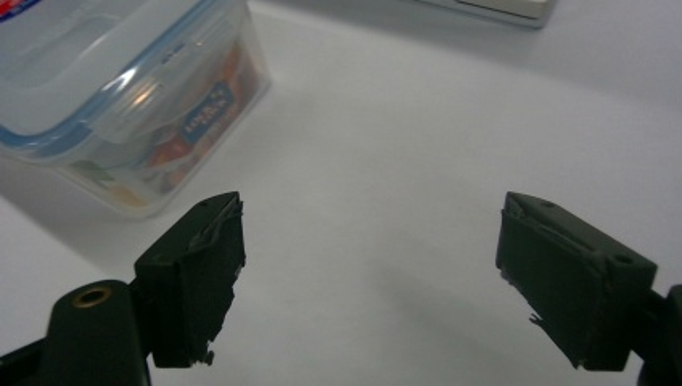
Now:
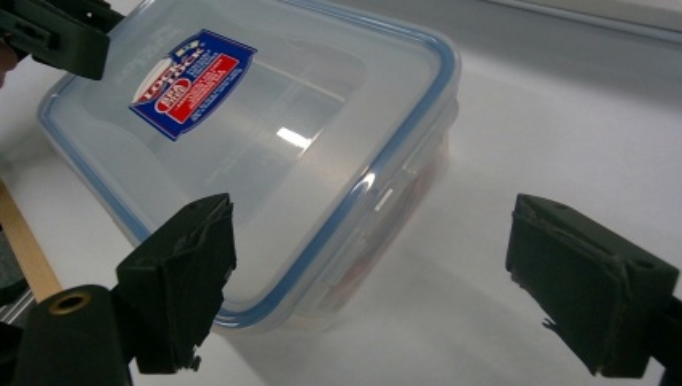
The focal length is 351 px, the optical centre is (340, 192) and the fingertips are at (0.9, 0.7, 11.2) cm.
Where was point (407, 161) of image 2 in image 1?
[197, 34]
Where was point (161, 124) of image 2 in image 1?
out of view
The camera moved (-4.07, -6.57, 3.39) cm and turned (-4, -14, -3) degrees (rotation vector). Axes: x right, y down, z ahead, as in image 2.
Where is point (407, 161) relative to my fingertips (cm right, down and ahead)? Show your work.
In image 1: (197, 34)
Lens distortion: small
Corrected for the turn = (197, 34) rotated by (4, 14, 3) degrees = (295, 10)
Parallax in y = 10 - 161 = -151 px
Pixels from centre = 10 - 192 = -182 px
Depth = (focal length × move down - pixels from centre × move ahead) / parallax = (351 × (-6.57) - (-182) × 3.39) / (-151) = (-2306.07 - (-616.98)) / (-151) = -1689.09 / (-151) = 11.2 cm
Right of the camera = (x - centre x) × depth / focal length = (407 - 340) × 11.2 / 351 = 2.1 cm
Down from the camera = (y - centre y) × depth / focal length = (161 - 192) × 11.2 / 351 = -1.0 cm
From the fingertips = (right, down, depth) - fingertips = (2.1, -1.0, 11.2) - (0.9, 0.7, 11.2) = (1.2, -1.7, 0.0) cm
Between the fingers? maybe
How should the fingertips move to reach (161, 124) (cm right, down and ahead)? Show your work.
In image 1: out of view, so can't triangulate
Depth ≈ 14.9 cm
Right of the camera = (x - centre x) × depth / focal length = (161 - 340) × 14.9 / 351 = -7.6 cm
Down from the camera = (y - centre y) × depth / focal length = (124 - 192) × 14.9 / 351 = -2.9 cm
From the fingertips = (right, down, depth) - fingertips = (-7.6, -2.9, 14.9) - (0.9, 0.7, 11.2) = (-8.5, -3.6, 3.7) cm
Between the fingers? no
